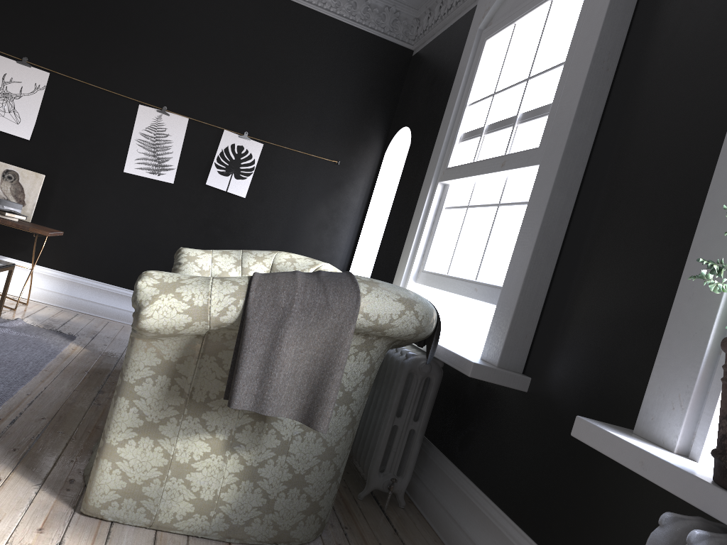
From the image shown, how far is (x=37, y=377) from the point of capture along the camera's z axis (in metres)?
3.71

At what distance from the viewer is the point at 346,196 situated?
657cm

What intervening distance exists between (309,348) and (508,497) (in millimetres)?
1192

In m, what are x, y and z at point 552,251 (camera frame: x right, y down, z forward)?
(0.86, -0.15, 2.87)

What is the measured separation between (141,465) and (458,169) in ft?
8.81

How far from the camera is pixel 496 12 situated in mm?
4293

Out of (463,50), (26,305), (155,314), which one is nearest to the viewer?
(155,314)

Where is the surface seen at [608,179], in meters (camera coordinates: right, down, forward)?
(1.05, -0.45, 2.69)

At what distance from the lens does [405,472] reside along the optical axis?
3340 mm

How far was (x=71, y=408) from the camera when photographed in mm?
3365

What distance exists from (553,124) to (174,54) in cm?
432

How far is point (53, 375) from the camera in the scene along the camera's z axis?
12.6 ft

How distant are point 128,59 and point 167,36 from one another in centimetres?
44

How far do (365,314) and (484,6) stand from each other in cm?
310

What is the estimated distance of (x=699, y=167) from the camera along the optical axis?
7.22ft

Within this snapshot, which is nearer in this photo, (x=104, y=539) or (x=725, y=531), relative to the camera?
(x=725, y=531)

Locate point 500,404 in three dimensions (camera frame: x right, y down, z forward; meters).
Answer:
(0.65, 0.57, 3.00)

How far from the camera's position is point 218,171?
6208 millimetres

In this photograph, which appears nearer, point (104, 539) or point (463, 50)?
point (104, 539)

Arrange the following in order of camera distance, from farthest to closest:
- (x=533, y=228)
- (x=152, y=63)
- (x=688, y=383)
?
1. (x=152, y=63)
2. (x=533, y=228)
3. (x=688, y=383)

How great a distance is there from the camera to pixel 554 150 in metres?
2.91

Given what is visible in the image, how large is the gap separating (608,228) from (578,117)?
582mm
